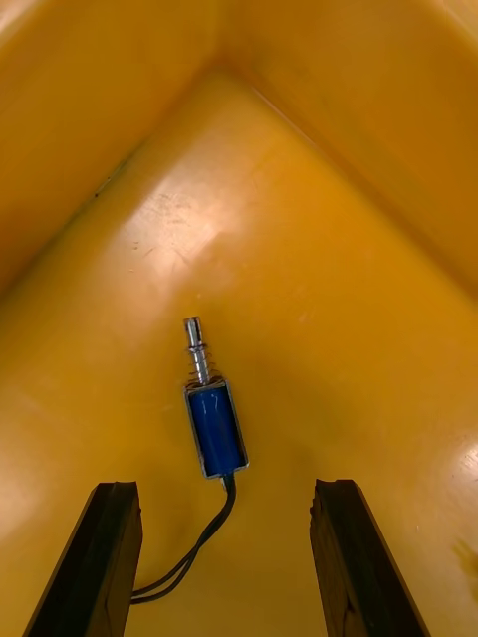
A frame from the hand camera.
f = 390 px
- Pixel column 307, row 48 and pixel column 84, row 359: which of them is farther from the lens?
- pixel column 84, row 359
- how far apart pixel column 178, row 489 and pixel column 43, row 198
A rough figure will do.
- about 11 cm
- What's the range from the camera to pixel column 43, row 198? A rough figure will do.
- about 12 cm
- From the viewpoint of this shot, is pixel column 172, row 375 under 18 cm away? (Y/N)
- Y
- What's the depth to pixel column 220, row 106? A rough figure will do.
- about 14 cm
